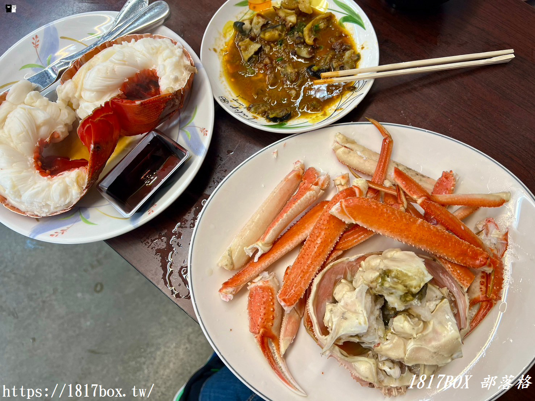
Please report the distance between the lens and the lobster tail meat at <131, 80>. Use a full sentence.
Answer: The distance from the camera to the lobster tail meat at <131, 80> comes out to 444 mm.
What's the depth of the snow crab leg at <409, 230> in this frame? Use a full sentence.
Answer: In camera coordinates, the snow crab leg at <409, 230> has a depth of 363 mm.
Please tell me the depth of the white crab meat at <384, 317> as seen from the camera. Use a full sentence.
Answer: The distance from the camera to the white crab meat at <384, 317> comes out to 368 mm.
